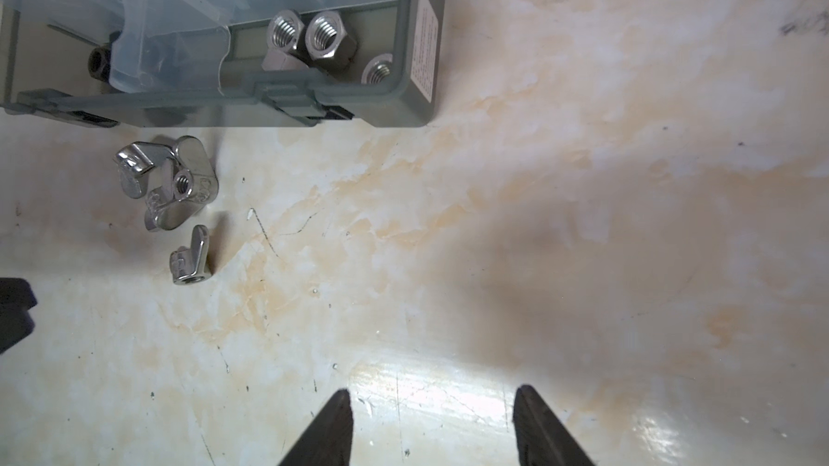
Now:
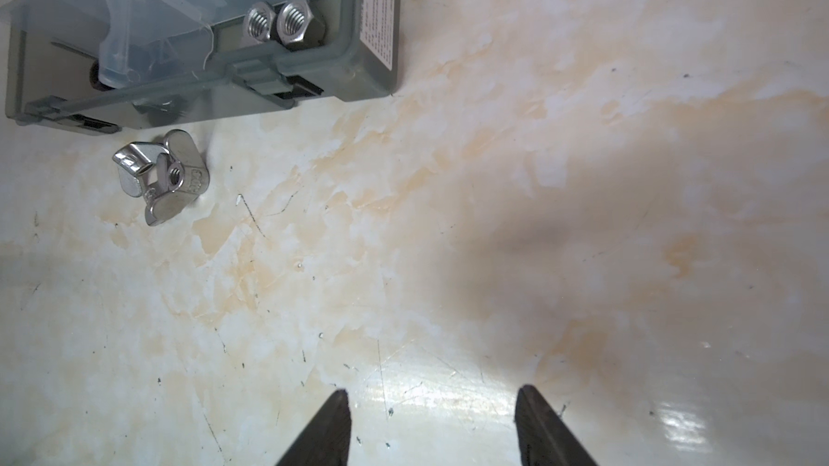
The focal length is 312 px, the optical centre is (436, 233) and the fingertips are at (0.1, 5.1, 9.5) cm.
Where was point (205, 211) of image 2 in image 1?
[211, 221]
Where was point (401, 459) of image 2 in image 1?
out of view
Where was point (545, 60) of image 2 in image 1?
[592, 109]
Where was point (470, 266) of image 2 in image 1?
[500, 311]
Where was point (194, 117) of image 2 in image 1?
[203, 122]
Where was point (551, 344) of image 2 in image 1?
[583, 401]
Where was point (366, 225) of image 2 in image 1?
[390, 257]
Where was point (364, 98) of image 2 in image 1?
[396, 126]
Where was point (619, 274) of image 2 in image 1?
[657, 338]
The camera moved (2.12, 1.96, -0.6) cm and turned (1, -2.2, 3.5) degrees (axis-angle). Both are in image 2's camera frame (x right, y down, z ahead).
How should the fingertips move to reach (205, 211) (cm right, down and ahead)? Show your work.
Match in image 1: (211, 221)
Lens distortion: small
With the camera's turn undone = (211, 221) rotated by (-1, 2.2, -3.5) degrees = (229, 240)
Shift in y = 240 - 211 = 29 px
Pixels from centre = 240 - 233 = 7 px
Depth = (focal length * move down - pixels from centre * move ahead) / shift = (312 * 1.96 - 7 * (-0.6)) / 29 = (611.52 - (-4.2)) / 29 = 615.72 / 29 = 21.2 cm
Right of the camera = (x - centre x) * depth / focal length = (205 - 436) * 21.2 / 312 = -15.7 cm
Down from the camera = (y - centre y) * depth / focal length = (211 - 233) * 21.2 / 312 = -1.5 cm
From the fingertips = (right, down, depth) - fingertips = (-15.7, -1.5, 21.2) - (0.1, 5.1, 9.5) = (-15.8, -6.6, 11.7) cm
Between the fingers? no
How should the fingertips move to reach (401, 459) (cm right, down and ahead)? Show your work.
Match in image 1: out of view, so can't triangulate
Depth by eye ≈ 15.6 cm
Right of the camera ≈ -1.7 cm
Down from the camera ≈ 10.6 cm
From the fingertips = (right, down, depth) - fingertips = (-1.7, 10.6, 15.6) - (0.1, 5.1, 9.5) = (-1.8, 5.5, 6.1) cm
Between the fingers? no
